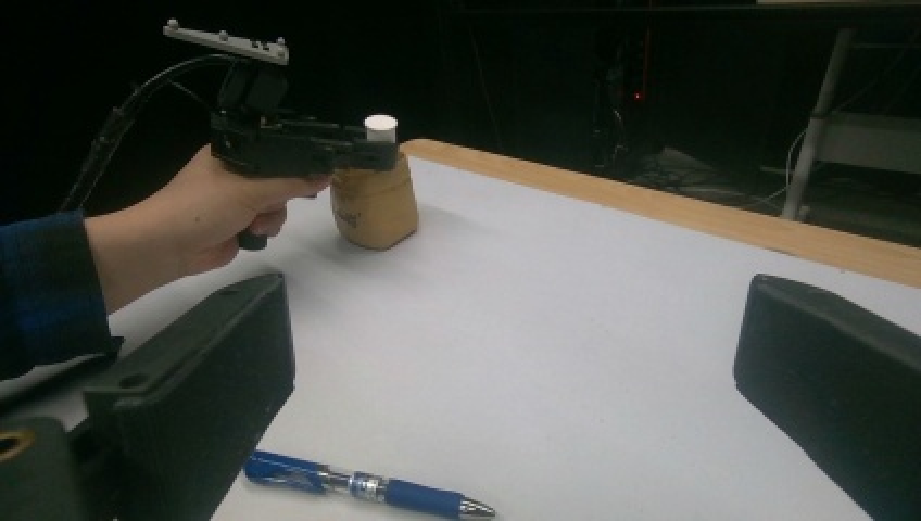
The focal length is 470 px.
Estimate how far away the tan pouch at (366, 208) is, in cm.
43.6
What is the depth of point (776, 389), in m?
0.081
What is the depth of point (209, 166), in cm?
33.8
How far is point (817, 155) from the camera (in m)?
1.426
